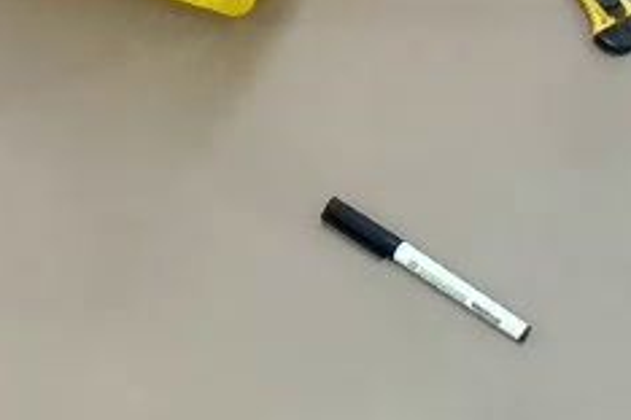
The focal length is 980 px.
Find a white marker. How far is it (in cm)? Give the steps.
Pixel: (384, 243)
Edge pixels: (328, 206), (523, 336)
Size in pixels = √((523 - 328)² + (336 - 206)²) = 234 px
Real size ≈ 13.4 cm
Depth = focal length · real size / size in pixels = 980 · 13.4 / 234 = 56.1 cm
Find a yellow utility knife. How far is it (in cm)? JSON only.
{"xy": [618, 28], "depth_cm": 57.9}
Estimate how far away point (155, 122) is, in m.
0.61
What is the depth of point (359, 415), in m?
0.52
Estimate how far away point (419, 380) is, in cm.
52.4
